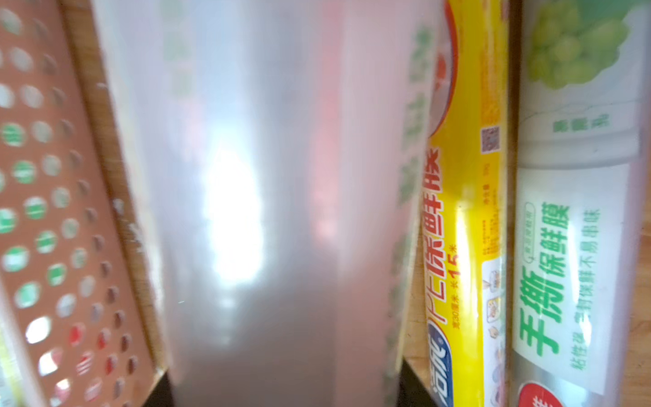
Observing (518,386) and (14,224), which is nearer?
(14,224)

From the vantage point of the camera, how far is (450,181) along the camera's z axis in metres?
0.149

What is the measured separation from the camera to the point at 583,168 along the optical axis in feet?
0.473

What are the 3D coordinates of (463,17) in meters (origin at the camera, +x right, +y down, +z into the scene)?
(0.057, -0.073, 0.128)

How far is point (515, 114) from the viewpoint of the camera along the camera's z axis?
167 millimetres

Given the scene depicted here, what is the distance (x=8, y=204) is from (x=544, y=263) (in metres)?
0.240

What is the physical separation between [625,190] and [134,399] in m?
0.274

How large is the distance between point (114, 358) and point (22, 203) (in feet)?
0.314

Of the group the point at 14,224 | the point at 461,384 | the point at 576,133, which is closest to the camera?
the point at 14,224

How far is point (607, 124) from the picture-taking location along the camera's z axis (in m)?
0.136

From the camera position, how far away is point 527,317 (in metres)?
0.181

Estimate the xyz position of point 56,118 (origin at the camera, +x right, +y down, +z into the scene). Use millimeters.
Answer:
(-134, -40, 138)

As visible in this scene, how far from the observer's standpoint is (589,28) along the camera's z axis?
0.423ft

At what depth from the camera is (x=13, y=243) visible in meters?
0.109

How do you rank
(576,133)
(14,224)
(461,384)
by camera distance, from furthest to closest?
(461,384), (576,133), (14,224)

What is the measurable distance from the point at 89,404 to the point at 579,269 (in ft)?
0.787

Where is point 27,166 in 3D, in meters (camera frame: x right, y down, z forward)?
(-0.128, -0.015, 0.119)

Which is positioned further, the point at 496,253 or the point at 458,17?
the point at 496,253

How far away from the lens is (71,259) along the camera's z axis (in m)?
0.140

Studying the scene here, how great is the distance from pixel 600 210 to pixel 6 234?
0.245 m

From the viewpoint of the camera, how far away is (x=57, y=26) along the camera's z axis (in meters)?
0.143

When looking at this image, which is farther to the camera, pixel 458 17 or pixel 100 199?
pixel 100 199
